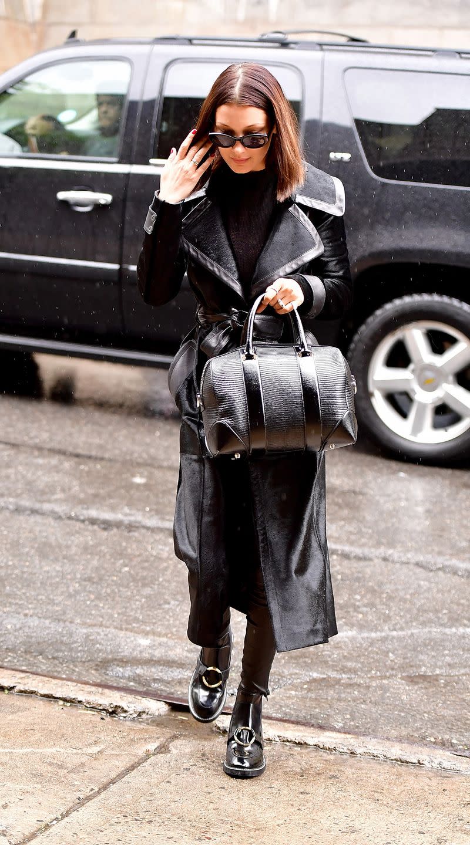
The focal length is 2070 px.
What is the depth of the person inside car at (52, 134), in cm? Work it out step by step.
Opposite edges: (27, 140), (79, 140)
True span ≈ 30.1 cm
Span in pixels = 79 − 27 = 52 px
Depth = focal length × true span / span in pixels = 2070 × 30.1 / 52 = 1198.2 cm
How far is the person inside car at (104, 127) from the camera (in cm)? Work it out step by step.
Opposite edges: (107, 93), (100, 157)
True span ≈ 36.4 cm
Span in pixels = √((107 − 100)² + (157 − 93)²) = 64 px
Depth = focal length × true span / span in pixels = 2070 × 36.4 / 64 = 1177.3 cm
